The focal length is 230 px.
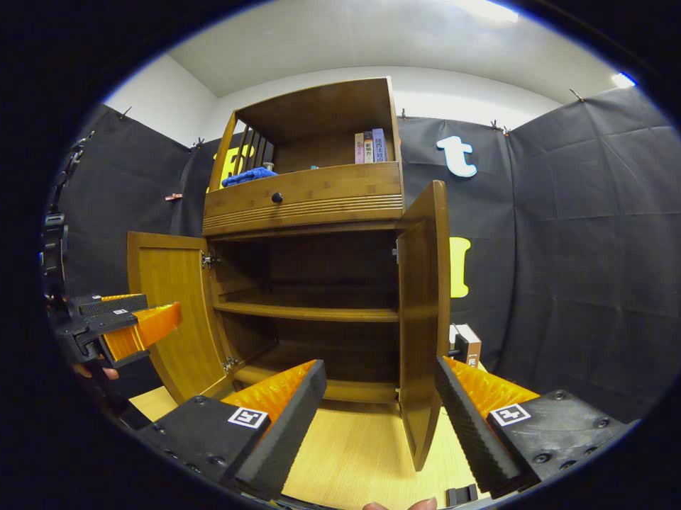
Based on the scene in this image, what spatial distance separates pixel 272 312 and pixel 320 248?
0.411m

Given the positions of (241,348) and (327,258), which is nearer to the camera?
(241,348)

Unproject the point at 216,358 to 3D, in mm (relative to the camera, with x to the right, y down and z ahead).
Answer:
(-393, 342, 547)

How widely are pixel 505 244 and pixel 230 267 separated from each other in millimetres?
1184

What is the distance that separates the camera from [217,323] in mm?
602

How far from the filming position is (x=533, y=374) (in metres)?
0.626

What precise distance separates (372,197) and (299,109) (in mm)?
571

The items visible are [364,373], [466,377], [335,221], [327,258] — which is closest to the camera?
[466,377]

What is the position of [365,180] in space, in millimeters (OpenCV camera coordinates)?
(50, -182, 460)

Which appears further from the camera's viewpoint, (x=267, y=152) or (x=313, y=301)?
(x=267, y=152)

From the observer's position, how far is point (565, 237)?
22.65 inches

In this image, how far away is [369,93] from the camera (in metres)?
0.568

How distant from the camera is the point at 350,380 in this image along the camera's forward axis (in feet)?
1.942

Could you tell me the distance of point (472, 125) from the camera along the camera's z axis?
90.7 cm

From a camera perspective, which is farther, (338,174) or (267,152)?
(267,152)

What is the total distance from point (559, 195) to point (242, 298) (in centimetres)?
135.5

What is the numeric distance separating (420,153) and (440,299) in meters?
1.013

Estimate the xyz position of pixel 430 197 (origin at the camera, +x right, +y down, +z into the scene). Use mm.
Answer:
(79, -60, 187)

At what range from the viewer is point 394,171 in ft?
1.461

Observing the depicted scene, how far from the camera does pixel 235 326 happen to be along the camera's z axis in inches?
27.13

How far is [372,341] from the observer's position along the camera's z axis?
2.778 feet

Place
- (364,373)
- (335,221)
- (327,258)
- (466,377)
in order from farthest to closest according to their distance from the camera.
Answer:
(327,258) > (364,373) > (335,221) > (466,377)

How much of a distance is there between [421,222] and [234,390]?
830mm
